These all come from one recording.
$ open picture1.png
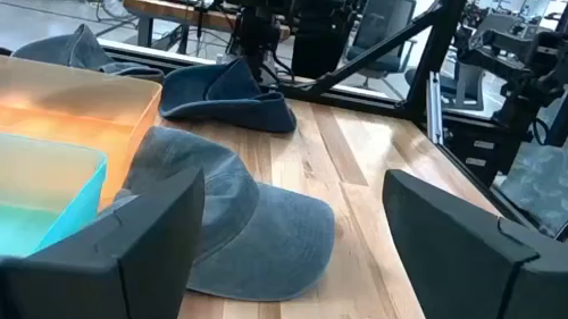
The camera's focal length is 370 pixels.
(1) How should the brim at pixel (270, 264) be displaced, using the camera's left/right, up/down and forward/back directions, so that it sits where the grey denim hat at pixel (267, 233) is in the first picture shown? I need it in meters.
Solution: Left by 0.002 metres / up by 0.022 metres / forward by 0.010 metres
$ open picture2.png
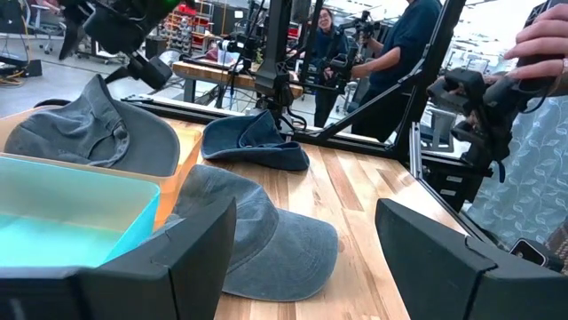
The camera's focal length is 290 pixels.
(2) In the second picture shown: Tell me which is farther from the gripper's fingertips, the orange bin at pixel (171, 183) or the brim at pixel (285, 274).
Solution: The orange bin
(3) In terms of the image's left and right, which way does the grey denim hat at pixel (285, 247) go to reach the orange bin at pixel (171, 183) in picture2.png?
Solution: Left
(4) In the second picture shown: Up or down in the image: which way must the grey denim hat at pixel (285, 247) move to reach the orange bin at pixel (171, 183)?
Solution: Up
